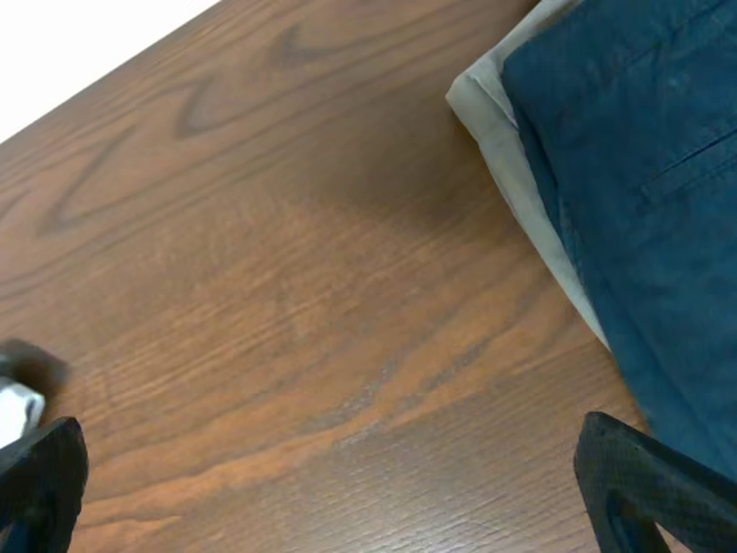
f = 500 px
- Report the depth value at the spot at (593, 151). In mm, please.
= 254
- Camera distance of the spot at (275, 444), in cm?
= 29.4
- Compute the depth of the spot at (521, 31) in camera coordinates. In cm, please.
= 28.5
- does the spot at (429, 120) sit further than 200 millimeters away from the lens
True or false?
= True
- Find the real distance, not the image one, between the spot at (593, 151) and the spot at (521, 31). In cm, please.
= 8.6
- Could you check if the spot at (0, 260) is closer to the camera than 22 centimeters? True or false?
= False
